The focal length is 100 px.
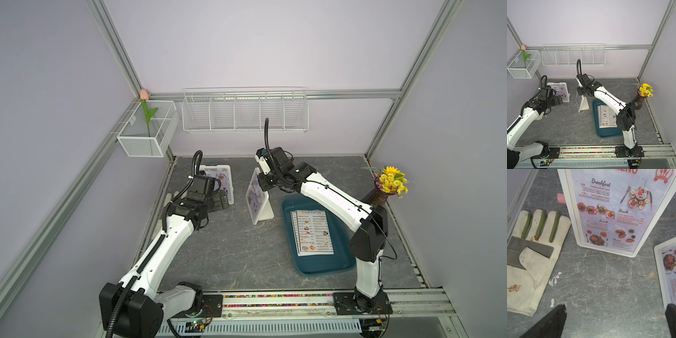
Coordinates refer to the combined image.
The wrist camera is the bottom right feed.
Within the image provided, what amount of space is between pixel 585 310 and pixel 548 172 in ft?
1.411

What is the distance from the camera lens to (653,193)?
0.134 m

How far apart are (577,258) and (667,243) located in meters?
0.240

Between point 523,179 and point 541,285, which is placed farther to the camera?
point 523,179

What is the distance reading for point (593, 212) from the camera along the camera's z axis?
20.0 centimetres

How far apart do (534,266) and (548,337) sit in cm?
25.1

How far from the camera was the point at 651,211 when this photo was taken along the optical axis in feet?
0.514

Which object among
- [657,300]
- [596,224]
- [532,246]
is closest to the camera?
[596,224]

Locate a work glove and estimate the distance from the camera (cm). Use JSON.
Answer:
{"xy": [517, 272], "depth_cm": 31.4}

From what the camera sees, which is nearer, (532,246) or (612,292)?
(612,292)

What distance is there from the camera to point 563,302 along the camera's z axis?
286 millimetres

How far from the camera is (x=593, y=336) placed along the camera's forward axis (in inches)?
10.18

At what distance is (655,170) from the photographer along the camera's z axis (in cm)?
11.4

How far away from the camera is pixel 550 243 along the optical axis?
319mm

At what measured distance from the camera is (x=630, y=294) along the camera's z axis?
26.6 centimetres

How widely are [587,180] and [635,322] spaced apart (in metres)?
0.305

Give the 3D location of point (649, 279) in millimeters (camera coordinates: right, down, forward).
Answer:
(164, 70, 269)

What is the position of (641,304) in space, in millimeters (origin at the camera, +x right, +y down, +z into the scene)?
(135, 128, 257)
